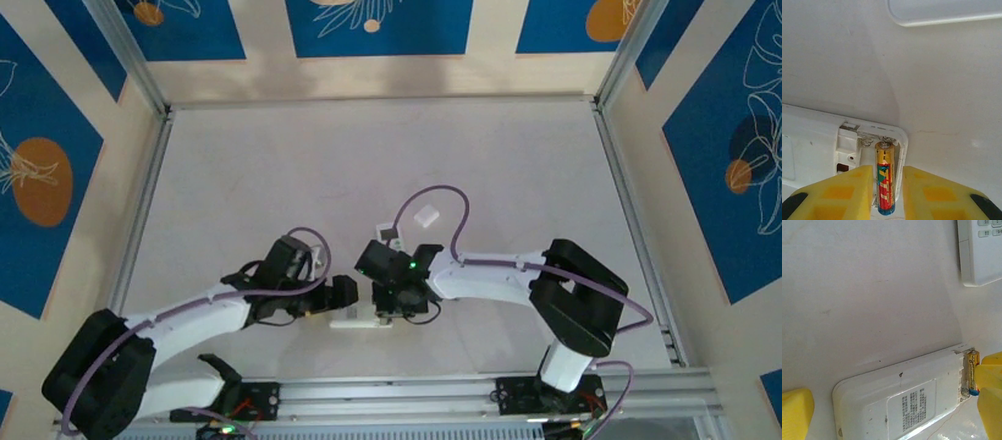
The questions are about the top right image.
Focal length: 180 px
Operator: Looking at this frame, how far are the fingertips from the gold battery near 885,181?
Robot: Around 0.004 meters.
